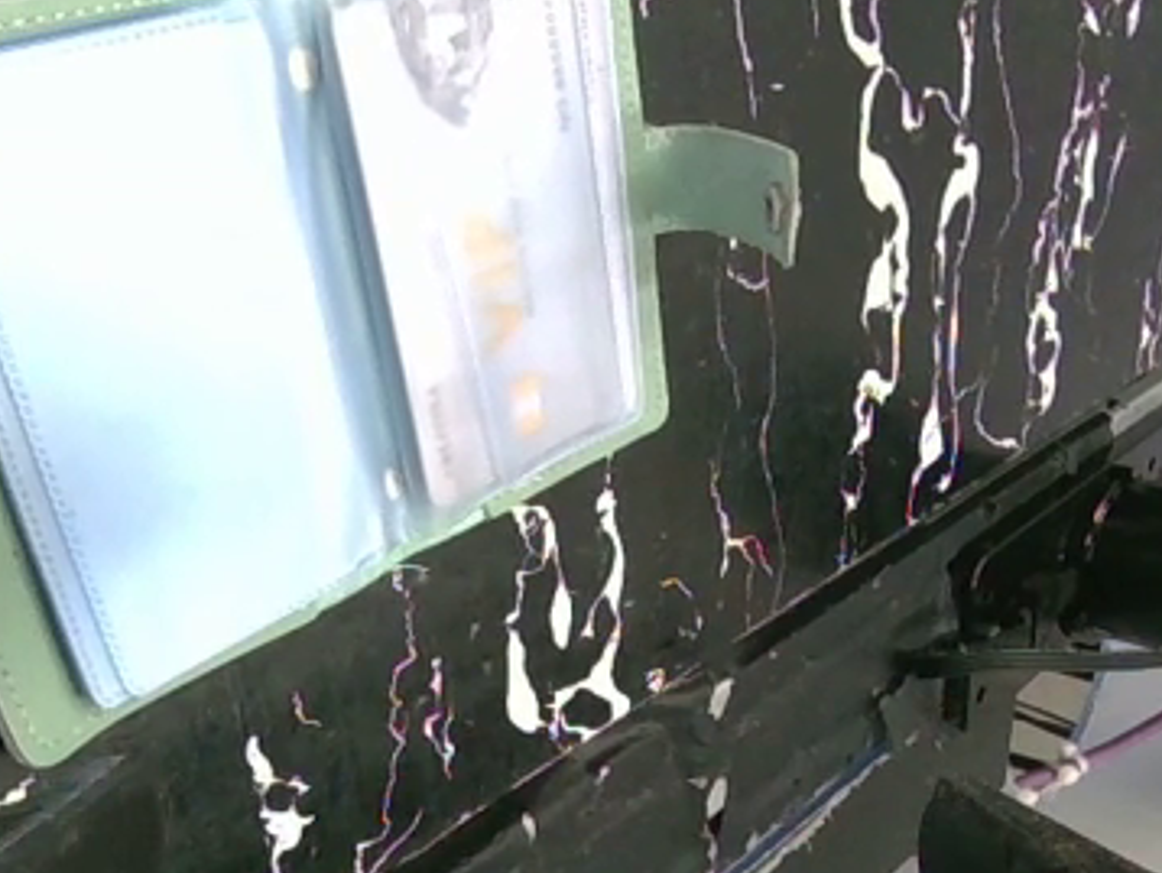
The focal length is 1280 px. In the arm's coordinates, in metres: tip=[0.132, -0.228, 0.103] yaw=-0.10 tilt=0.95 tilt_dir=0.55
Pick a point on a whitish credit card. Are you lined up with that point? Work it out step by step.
Whitish credit card: at (469, 73)
Going straight down, the gripper lands at: (165, 624)
Offset right in the picture ≈ 0.067 m
Offset up in the picture ≈ 0.083 m
Picture right, in the arm's axes = (cos(yaw), sin(yaw)) = (cos(-0.10), sin(-0.10)) = (0.995, -0.100)
Picture up, in the arm's axes = (-sin(yaw), cos(yaw)) = (0.100, 0.995)
Move = offset right × picture right + offset up × picture up = 0.067 × (0.995, -0.100) + 0.083 × (0.100, 0.995) = (0.075, 0.076) m
New position = tip + move = (0.132, -0.228) + (0.075, 0.076) = (0.207, -0.152) m
Length of the move = √(0.075² + 0.076²) = 0.107 m
Lined up (within 0.02 m)? 0.107 ≥ 0.02, so no
